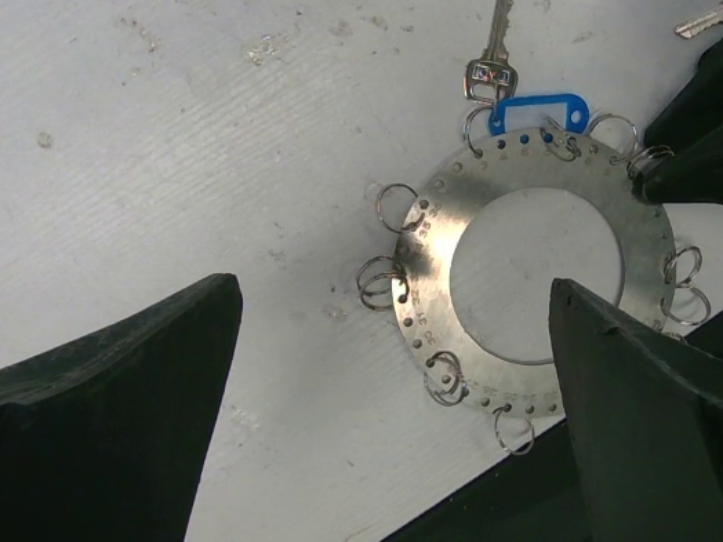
Measuring how far the silver key near [702, 19] is from the blue-tagged key near [520, 112], with the tape's end hooked on the silver key near [702, 19], which way does the tape run across the photo: right or left?
A: left
B: right
Answer:
A: left
Which way should the gripper move sideways to back away from the silver key near [702, 19], right or left, from the camera's view?
A: right
B: left
Answer:
B: left
If the robot shifts sideways to the camera's left, does it go toward or away from the blue-tagged key near [520, 112]?
A: toward
B: away from
Answer:
B: away from
